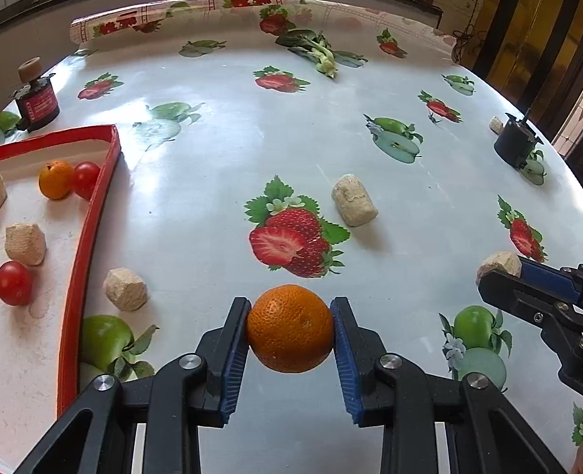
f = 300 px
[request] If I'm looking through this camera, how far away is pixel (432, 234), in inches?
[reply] 9.3 inches
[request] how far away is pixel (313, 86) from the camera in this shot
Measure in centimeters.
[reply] 36.3 centimeters
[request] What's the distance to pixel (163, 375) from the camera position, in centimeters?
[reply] 7.1 centimeters
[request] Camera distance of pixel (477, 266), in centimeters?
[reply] 22.3 centimeters
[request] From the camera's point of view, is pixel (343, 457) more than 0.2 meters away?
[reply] No
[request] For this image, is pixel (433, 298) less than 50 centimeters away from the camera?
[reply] Yes
